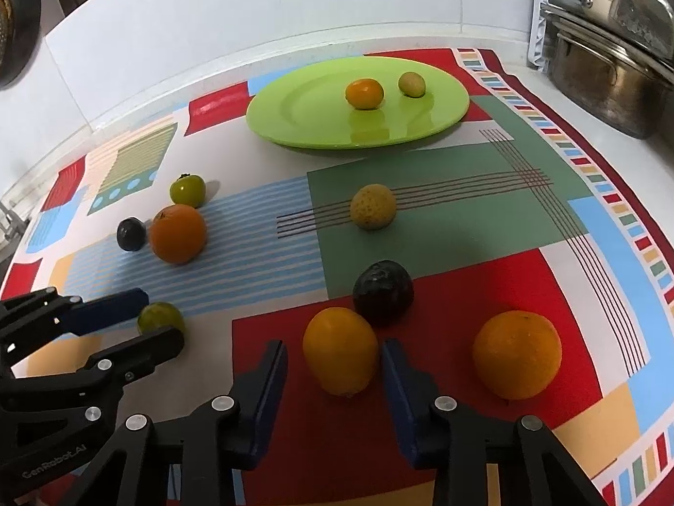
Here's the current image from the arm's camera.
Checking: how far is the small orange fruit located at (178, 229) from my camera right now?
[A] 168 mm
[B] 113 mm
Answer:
A
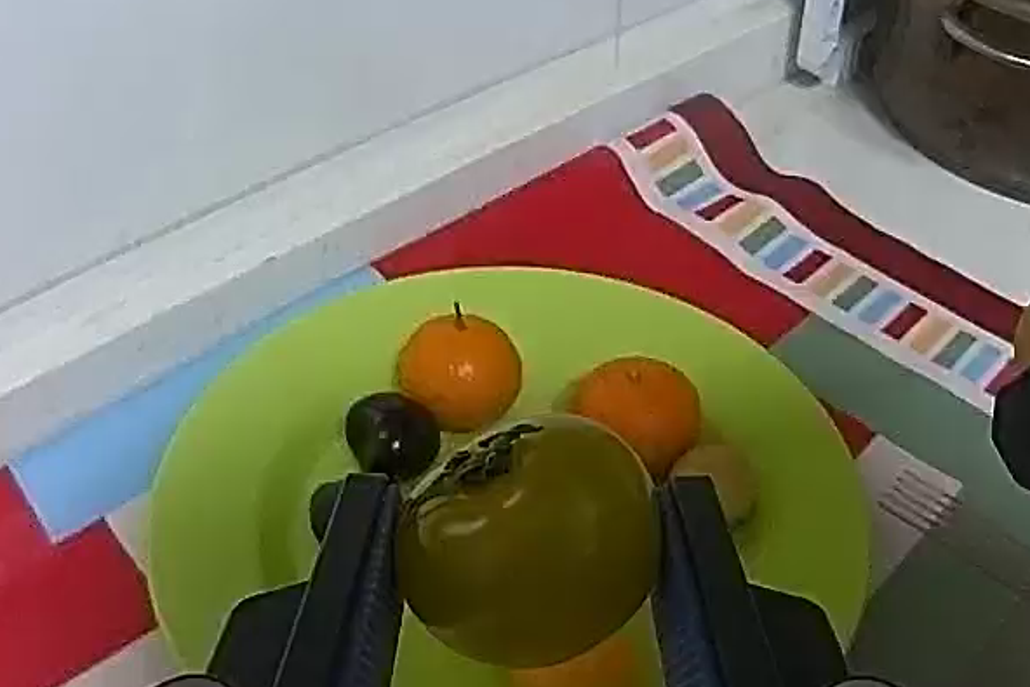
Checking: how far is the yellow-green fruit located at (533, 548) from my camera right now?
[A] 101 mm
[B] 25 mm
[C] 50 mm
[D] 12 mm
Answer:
A
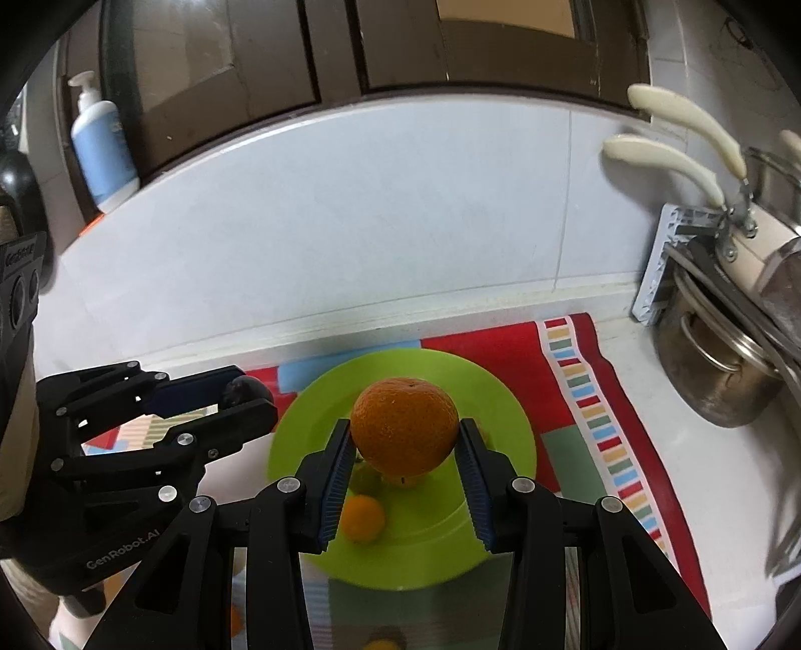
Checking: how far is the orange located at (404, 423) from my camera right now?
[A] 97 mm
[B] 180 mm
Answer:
A
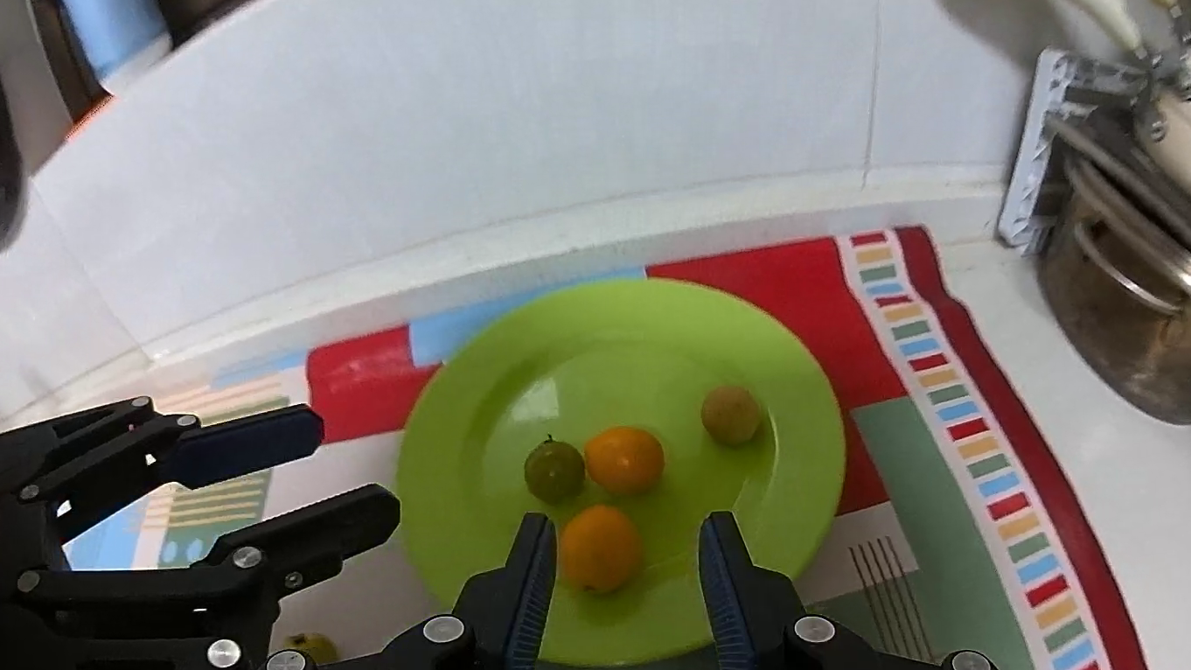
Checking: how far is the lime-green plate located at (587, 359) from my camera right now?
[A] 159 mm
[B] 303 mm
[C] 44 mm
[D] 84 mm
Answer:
B
